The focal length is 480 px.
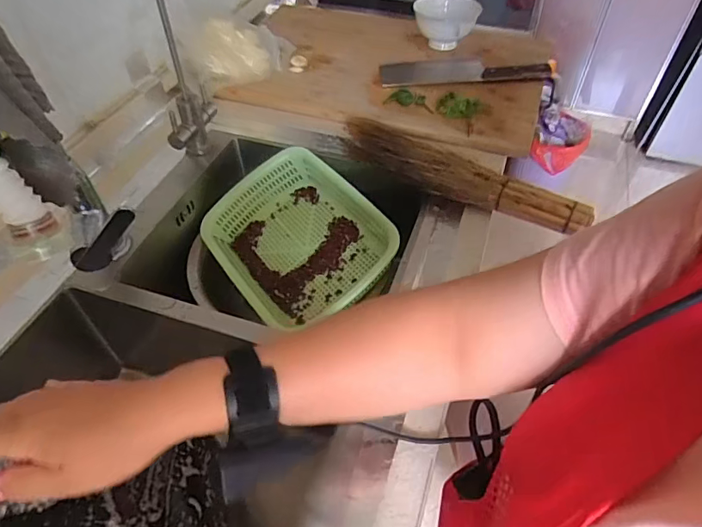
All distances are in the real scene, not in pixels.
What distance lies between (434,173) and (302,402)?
16.53 inches

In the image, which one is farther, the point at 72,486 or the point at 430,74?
the point at 430,74

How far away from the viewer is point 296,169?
0.792 m

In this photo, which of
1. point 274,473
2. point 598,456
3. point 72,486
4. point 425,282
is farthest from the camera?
point 425,282

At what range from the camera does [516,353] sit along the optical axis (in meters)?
0.328

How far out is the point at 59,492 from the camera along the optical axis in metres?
0.294

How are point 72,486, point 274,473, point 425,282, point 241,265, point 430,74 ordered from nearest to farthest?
point 72,486
point 274,473
point 425,282
point 241,265
point 430,74

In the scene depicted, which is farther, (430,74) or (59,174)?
(430,74)

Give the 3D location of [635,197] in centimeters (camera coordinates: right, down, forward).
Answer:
(143.1, -33.1, 242.6)

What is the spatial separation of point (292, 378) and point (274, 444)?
1.86 inches

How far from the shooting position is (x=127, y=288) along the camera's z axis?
1.945ft

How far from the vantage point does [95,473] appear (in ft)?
0.982

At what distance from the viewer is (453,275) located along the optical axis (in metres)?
0.638

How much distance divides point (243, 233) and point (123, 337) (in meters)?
0.239

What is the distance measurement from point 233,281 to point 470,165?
37.9 centimetres

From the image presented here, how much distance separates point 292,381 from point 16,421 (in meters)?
0.177

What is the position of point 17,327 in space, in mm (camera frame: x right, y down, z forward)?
(-381, 73, 550)

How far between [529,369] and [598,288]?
0.254 feet

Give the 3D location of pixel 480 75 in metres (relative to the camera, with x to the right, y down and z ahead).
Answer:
(0.243, -0.353, 0.906)

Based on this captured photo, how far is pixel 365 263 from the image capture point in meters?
0.714

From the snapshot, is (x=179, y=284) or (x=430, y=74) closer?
(x=179, y=284)

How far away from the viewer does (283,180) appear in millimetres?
801

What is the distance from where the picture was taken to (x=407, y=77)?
89.9cm
